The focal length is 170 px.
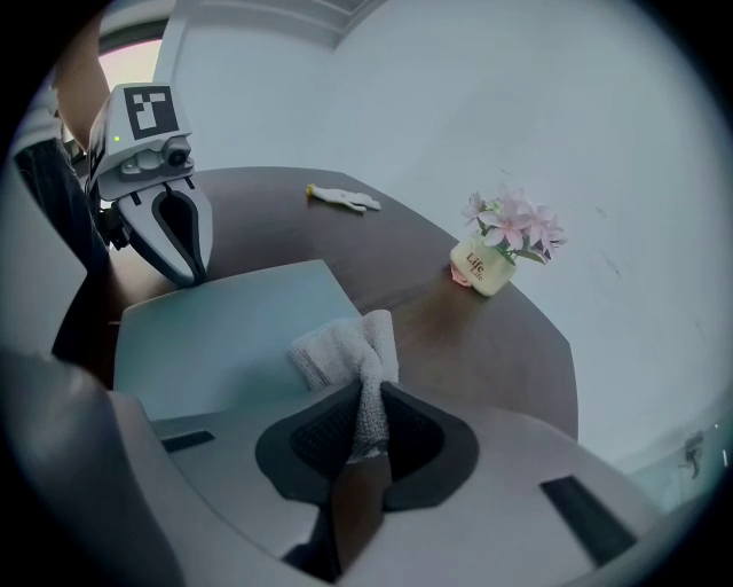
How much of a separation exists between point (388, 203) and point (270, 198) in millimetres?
392

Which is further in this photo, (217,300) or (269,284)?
(269,284)

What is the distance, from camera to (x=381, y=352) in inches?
4.80

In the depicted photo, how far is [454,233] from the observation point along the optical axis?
53.1 centimetres

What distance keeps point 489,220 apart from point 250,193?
50.6cm

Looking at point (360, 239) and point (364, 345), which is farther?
point (360, 239)

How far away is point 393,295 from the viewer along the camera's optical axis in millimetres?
224

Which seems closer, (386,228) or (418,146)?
(386,228)

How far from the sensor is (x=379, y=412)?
0.300 ft

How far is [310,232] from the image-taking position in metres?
0.28

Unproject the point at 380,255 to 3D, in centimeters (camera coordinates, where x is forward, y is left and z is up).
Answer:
(28.9, -2.0, 6.8)

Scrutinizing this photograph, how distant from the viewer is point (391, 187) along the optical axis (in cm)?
65.6

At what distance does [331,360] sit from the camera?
12.5cm

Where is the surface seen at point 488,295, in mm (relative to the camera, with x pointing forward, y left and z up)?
(301, -232, 1)

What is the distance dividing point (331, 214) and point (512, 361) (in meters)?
0.43

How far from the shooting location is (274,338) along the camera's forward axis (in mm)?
124

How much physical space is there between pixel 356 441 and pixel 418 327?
0.14 meters
